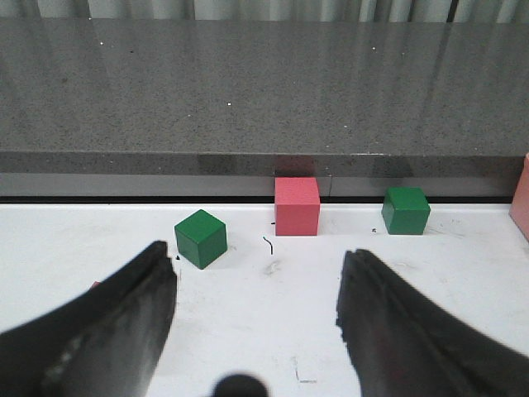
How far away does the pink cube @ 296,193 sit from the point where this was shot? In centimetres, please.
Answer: 55.5 centimetres
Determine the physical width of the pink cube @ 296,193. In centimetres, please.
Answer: 5.9 centimetres
